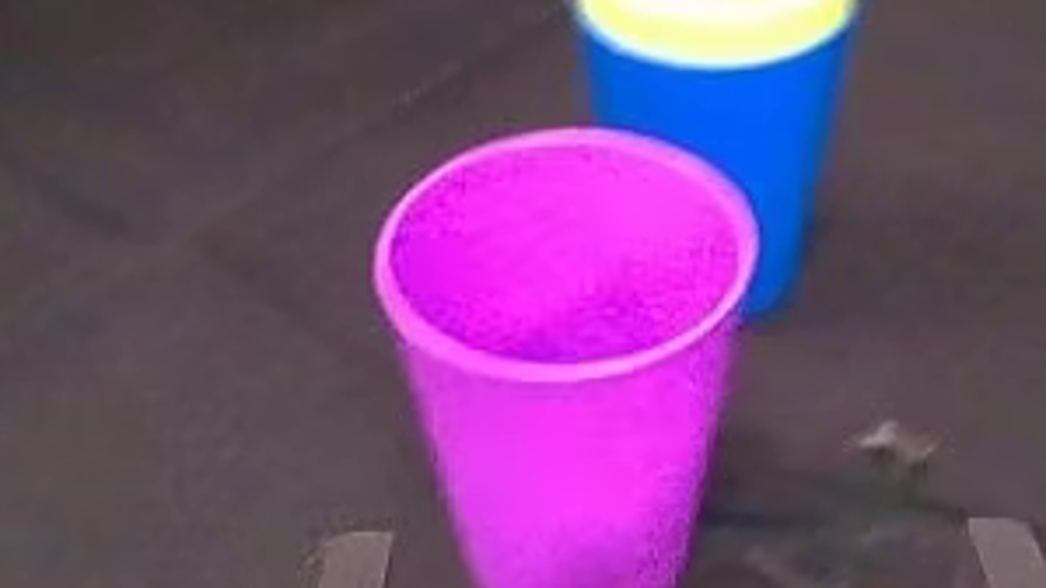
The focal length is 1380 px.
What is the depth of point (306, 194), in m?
0.38
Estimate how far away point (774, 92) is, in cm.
28.5
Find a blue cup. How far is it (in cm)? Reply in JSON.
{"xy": [760, 124], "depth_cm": 29.0}
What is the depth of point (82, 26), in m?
0.45
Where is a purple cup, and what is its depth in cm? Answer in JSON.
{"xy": [564, 274], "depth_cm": 27.3}
